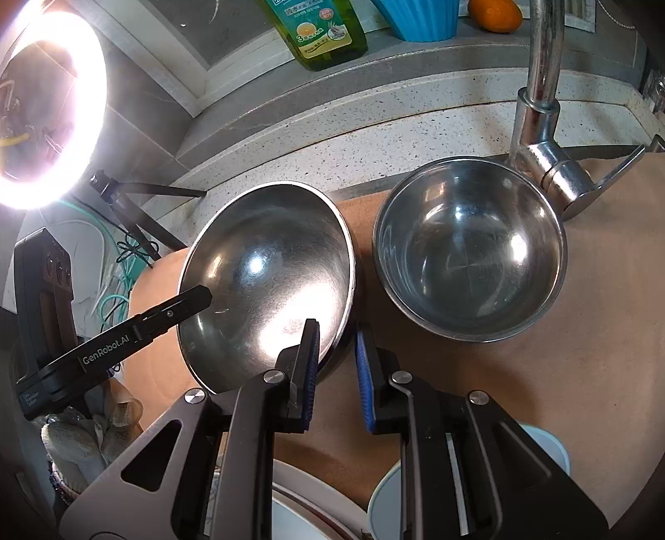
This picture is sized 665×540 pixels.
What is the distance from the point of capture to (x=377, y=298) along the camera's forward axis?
0.597 ft

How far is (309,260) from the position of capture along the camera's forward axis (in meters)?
0.18

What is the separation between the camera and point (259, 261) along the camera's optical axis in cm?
19.4

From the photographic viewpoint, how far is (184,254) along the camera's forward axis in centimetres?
29.7

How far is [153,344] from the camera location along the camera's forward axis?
27.5cm

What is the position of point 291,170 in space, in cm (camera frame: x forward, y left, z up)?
(32.1, 5.6, 12.2)

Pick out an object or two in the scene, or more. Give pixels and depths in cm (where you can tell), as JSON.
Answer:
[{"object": "small bowl", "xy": [470, 254], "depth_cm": 15.2}, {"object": "white plate", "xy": [302, 478], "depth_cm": 13.2}, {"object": "faucet", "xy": [540, 125]}]

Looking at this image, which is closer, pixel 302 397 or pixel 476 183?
pixel 302 397

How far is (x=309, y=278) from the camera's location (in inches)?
6.96

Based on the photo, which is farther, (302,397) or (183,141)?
(183,141)

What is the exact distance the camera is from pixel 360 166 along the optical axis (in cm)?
27.8

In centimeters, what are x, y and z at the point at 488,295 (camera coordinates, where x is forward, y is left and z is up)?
(13.8, -9.6, -2.0)

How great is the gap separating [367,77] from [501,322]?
0.28m

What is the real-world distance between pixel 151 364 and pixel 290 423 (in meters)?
0.32

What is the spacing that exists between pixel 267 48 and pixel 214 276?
1.134 feet

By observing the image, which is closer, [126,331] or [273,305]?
[126,331]

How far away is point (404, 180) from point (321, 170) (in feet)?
0.58

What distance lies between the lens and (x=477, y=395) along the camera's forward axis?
0.07m
